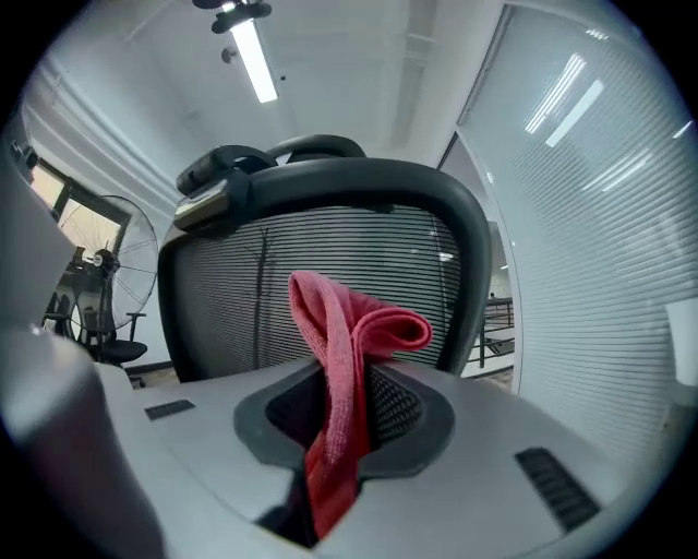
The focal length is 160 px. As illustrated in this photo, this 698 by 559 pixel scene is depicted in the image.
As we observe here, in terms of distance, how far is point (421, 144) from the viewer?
1679 mm

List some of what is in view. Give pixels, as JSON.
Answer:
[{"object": "red cloth", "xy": [347, 329]}]

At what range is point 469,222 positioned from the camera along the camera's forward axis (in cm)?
11.8

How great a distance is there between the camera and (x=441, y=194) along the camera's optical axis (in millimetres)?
117

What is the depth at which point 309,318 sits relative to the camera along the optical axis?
0.340 feet

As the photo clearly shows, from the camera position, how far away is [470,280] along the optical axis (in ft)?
0.411

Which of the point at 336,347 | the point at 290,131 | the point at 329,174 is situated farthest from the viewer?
the point at 290,131

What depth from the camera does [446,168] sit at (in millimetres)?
1312

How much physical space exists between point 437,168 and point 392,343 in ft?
6.502

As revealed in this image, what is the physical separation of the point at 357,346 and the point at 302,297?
0.047 metres

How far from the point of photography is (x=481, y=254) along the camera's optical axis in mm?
120

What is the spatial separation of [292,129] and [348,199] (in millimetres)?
2885

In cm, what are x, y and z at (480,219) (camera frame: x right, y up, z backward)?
(11.2, 4.9, -11.8)

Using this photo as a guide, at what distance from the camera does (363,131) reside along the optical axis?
2070mm

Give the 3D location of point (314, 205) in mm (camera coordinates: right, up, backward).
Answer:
(-31, 59, -129)

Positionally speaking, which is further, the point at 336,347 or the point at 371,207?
the point at 371,207

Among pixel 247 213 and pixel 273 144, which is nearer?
pixel 247 213

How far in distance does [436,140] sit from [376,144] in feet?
4.028
